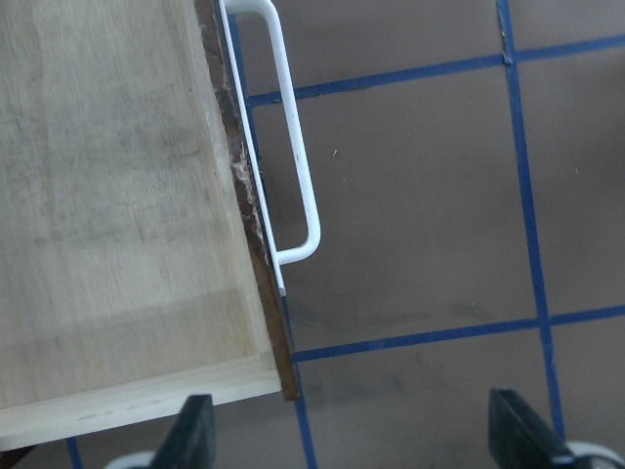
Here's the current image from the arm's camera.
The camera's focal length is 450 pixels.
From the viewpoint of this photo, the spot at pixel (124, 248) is 12.2 in away.
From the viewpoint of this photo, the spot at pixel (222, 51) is 9.5 in away.
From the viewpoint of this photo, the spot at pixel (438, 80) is 15.7 in away.
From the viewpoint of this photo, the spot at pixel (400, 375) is 16.8 in away.
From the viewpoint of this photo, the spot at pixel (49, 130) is 11.8 in away.
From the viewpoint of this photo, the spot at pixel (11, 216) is 12.0 in away.
